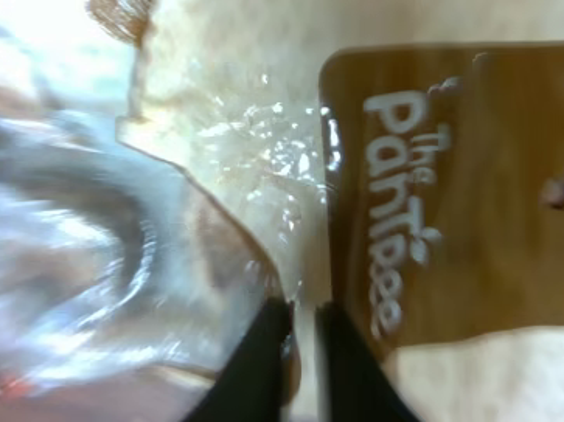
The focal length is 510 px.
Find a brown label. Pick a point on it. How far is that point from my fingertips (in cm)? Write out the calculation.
Where the fingertips would meet: at (308, 325), depth ~ 9.5 cm
Brown label: at (463, 129), depth ~ 12.0 cm
Ahead = object depth - fingertip depth = 12.0 - 9.5 = 2.5 cm
Right of the fingertips ~ 3.7 cm
Down from the fingertips ~ -3.8 cm
Distance = sqrt(ahead**2 + right**2 + down**2) = sqrt(2.5**2 + 3.7**2 + (-3.8)**2) = 5.9 cm
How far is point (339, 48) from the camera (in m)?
0.12
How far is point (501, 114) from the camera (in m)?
0.12
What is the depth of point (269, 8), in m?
0.12
